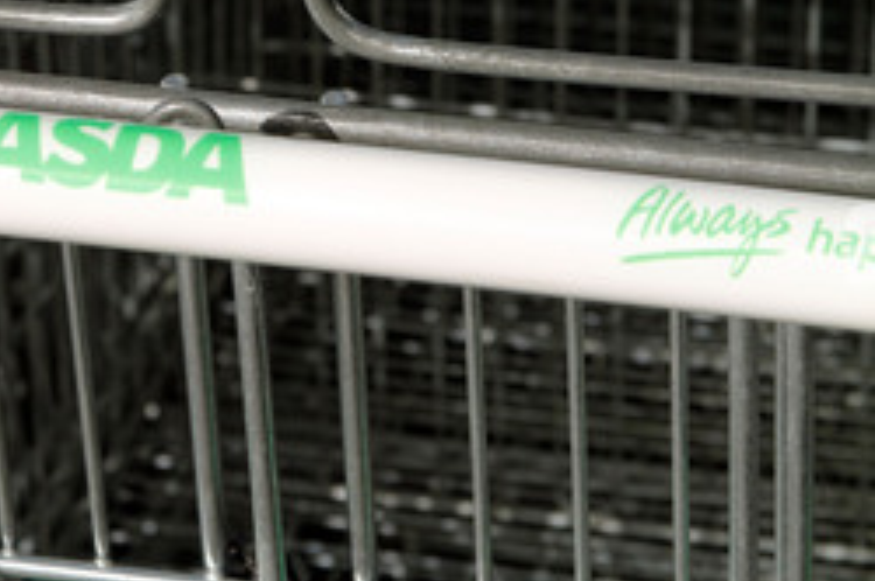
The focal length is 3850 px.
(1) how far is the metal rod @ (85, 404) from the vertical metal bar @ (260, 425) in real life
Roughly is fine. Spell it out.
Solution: Sixty-five millimetres
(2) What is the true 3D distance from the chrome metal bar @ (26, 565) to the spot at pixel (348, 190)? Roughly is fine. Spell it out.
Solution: One hundred ninety-six millimetres
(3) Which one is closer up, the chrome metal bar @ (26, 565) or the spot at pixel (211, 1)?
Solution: The chrome metal bar @ (26, 565)
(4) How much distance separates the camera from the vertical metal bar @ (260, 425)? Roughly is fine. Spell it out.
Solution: Nine hundred fourteen millimetres
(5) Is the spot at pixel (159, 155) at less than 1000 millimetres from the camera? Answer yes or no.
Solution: Yes
